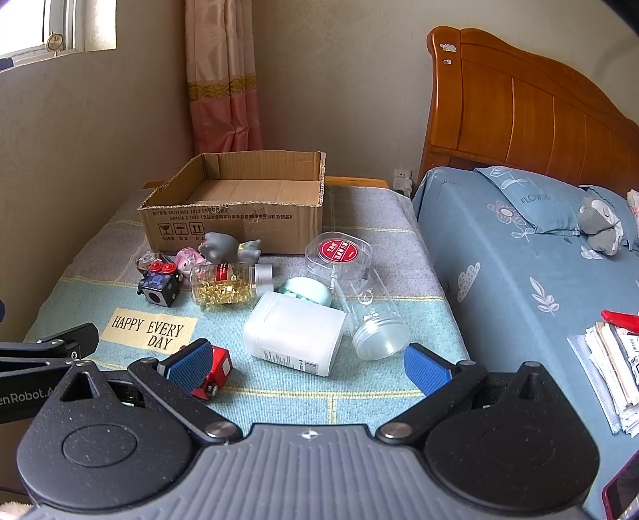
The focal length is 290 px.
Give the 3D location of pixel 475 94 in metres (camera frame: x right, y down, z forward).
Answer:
(0.650, -0.703, 0.868)

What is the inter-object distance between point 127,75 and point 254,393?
75.4 centimetres

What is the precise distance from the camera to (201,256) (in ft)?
1.17

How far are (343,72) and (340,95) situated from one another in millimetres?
104

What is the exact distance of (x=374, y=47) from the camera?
922mm

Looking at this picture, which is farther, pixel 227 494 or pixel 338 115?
pixel 338 115

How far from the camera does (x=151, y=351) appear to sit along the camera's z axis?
0.28 meters

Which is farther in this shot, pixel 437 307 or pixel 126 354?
pixel 437 307

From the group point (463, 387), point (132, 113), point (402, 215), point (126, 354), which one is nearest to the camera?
point (463, 387)

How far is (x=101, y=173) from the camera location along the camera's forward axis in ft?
1.66

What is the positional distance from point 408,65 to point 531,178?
2.185ft

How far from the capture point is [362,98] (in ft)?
3.53

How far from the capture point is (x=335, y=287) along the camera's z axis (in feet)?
1.11

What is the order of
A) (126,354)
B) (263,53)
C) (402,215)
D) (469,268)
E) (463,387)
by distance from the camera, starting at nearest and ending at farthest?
(463,387), (126,354), (402,215), (469,268), (263,53)

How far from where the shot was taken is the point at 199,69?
0.72m

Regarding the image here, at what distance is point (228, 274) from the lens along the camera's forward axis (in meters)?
0.31

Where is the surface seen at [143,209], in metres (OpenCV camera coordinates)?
(-0.222, -0.089, 0.351)

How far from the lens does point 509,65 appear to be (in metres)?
0.79

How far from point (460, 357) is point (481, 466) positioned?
277 mm

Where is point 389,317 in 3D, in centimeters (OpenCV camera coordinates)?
(7.2, 3.7, 25.6)

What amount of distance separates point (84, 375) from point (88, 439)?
0.118 feet

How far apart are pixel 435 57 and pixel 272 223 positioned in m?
1.05

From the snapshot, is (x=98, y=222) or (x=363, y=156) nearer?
(x=98, y=222)
